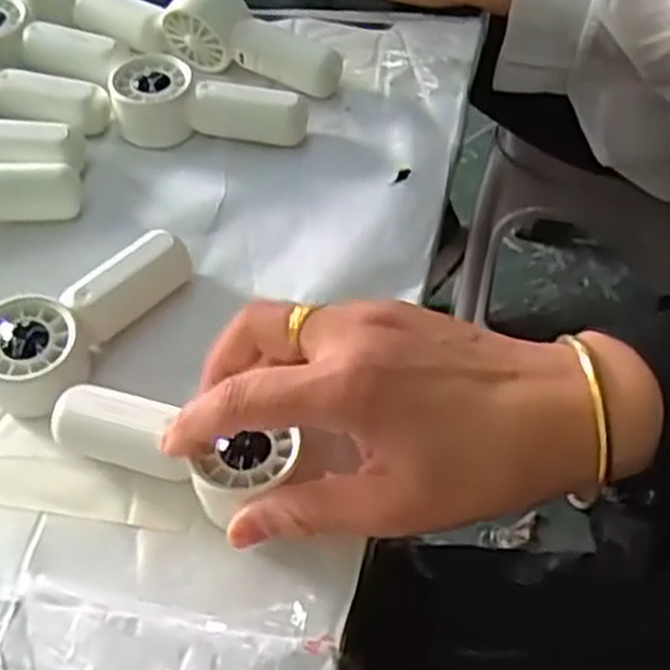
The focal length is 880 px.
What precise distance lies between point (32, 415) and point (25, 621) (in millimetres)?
95

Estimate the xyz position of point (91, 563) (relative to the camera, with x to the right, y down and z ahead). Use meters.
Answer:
(-0.099, 0.093, 0.368)

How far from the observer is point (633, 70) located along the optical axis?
0.56 meters

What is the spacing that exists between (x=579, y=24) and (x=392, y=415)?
1.154 feet

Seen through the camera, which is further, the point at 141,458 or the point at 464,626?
the point at 464,626

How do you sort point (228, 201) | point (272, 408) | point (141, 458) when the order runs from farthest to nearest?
1. point (228, 201)
2. point (141, 458)
3. point (272, 408)

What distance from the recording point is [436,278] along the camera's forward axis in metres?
1.26

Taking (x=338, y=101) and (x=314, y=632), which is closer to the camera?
(x=314, y=632)

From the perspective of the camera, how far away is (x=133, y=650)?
34.2 centimetres

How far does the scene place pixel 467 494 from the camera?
1.020ft

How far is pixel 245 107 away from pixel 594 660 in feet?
1.11

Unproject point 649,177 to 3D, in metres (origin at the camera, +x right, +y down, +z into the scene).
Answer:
(0.265, -0.132, 0.732)

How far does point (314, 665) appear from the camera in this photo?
1.102ft

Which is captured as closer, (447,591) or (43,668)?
(43,668)

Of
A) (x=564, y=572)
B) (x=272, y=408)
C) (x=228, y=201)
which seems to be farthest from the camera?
(x=228, y=201)

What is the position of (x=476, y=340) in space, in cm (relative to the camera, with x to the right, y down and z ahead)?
(5.3, 0.2, 33.3)

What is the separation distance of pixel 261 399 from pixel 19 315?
0.15m

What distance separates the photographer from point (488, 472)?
0.31 metres

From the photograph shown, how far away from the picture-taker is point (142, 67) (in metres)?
0.51

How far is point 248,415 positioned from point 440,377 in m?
0.07

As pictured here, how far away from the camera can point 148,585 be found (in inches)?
14.27

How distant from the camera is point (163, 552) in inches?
14.60

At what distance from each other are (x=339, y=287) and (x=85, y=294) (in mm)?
125
